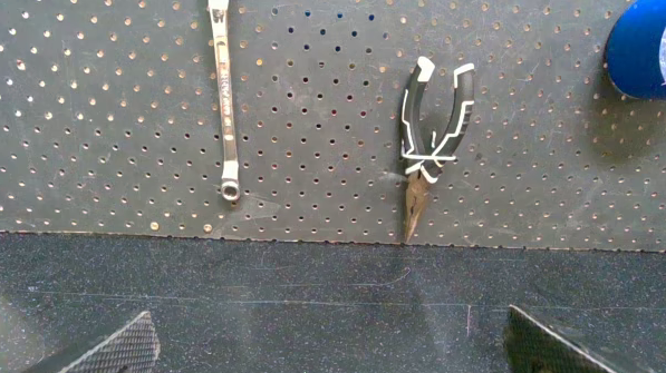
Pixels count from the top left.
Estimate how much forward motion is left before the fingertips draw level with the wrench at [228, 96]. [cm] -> About 22.8 cm.
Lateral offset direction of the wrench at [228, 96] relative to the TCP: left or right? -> Left.
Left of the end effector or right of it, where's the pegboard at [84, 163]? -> Left.
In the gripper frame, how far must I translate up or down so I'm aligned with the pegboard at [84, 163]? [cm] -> Down 4.5 cm.
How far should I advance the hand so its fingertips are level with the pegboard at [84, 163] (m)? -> About 0.222 m.
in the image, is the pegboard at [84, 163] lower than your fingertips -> No.
